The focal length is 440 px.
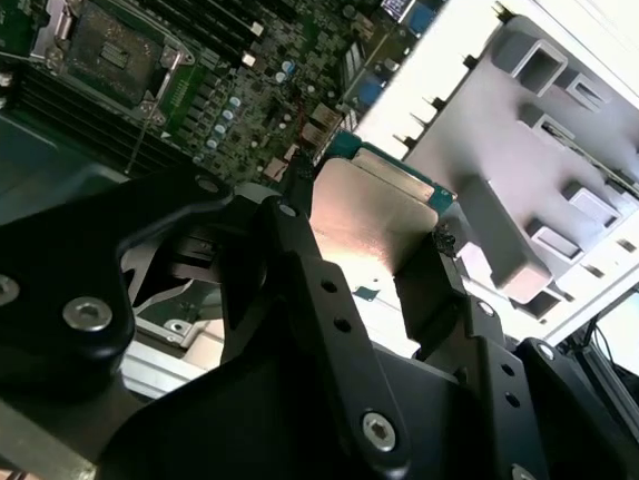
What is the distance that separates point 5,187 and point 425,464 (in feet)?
1.09

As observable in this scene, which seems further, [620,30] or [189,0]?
[620,30]

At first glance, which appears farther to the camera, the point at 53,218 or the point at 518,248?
the point at 518,248

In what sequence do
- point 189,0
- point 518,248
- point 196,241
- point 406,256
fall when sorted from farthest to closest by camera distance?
point 189,0
point 518,248
point 406,256
point 196,241

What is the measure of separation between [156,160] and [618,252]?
0.46 m

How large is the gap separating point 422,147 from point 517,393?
1.057 feet

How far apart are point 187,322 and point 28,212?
0.427 ft

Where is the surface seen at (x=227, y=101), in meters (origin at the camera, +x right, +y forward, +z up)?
(-0.072, 0.350, 0.108)

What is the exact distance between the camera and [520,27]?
32.8cm

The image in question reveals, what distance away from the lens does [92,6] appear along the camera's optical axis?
31.4 cm

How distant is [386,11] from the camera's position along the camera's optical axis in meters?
0.31

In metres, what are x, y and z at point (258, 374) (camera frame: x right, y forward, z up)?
(-0.010, 0.071, -0.022)

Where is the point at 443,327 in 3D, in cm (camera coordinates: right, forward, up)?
(3.4, 12.1, -2.4)

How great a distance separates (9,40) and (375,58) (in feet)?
0.92

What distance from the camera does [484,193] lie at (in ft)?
1.22

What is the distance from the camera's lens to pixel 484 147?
0.38 metres

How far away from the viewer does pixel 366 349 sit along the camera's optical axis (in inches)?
2.97

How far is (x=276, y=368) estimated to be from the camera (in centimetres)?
7.4

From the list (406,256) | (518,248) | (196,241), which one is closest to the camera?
(196,241)

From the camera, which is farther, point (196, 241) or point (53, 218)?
point (196, 241)

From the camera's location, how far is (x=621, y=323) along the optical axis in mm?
1429

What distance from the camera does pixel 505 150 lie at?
0.38m
